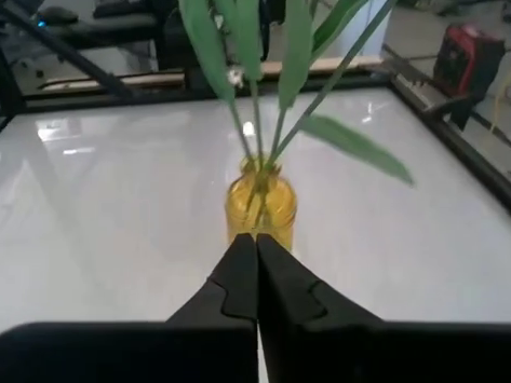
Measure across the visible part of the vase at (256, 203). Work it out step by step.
Real span ≈ 6.2 cm
Edge pixels: (225, 199), (295, 209)
Span in pixels = √((295 − 225)² + (209 − 199)²) = 71 px
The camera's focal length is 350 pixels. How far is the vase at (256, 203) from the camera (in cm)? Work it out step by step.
Distance = focal length × real span / span in pixels = 350 × 6.2 / 71 = 30.6 cm
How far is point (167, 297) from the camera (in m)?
0.34
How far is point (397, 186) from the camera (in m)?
0.46
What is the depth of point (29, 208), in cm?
46.2
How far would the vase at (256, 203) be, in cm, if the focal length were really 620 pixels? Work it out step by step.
Distance = focal length × real span / span in pixels = 620 × 6.2 / 71 = 54.1 cm
